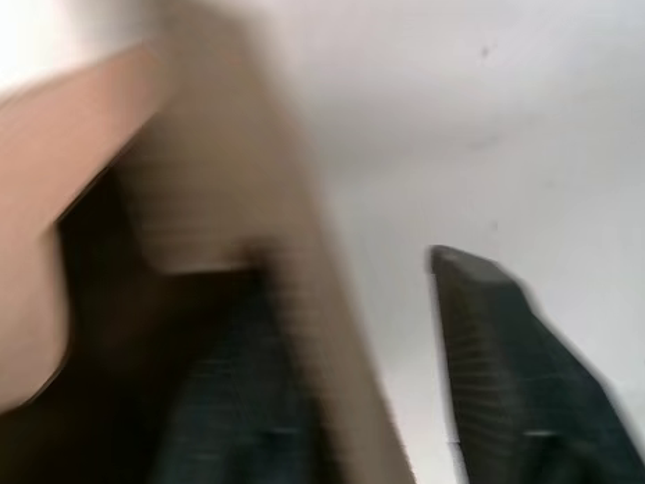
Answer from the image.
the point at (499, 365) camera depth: 3 inches
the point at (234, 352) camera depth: 3 inches
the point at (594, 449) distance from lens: 2 inches
